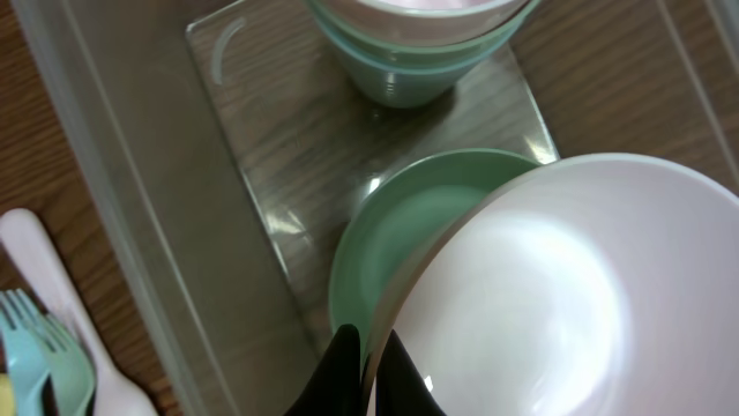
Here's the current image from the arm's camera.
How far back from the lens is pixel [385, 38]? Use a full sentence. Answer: The range from the camera to pixel [385, 38] is 3.9 inches.
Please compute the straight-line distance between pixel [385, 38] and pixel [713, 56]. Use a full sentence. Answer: Going straight from pixel [385, 38] to pixel [713, 56] covers 8.3 inches.
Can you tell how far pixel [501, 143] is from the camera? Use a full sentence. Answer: From the lens, pixel [501, 143] is about 7.9 inches away.
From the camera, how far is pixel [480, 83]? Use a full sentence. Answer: Pixel [480, 83] sits 8.0 inches from the camera.
